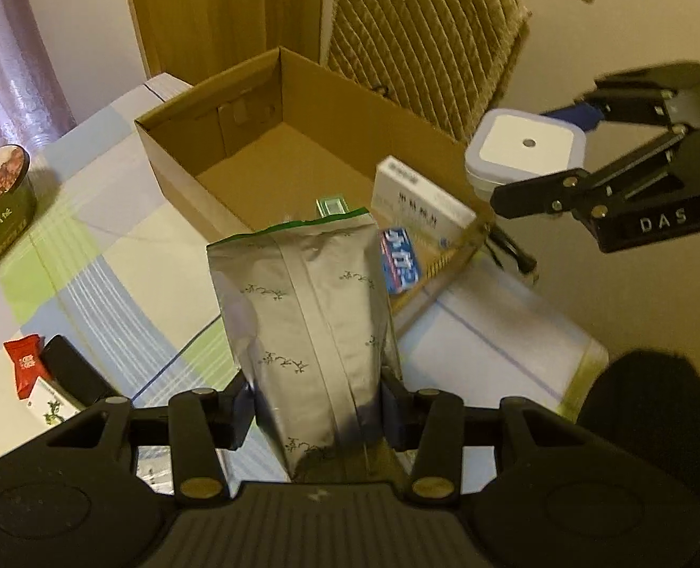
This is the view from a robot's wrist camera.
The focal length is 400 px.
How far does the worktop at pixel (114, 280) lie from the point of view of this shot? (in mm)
Approximately 398 mm.
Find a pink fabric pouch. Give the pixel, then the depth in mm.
No pink fabric pouch in view.
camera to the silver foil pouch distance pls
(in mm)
Approximately 121 mm.
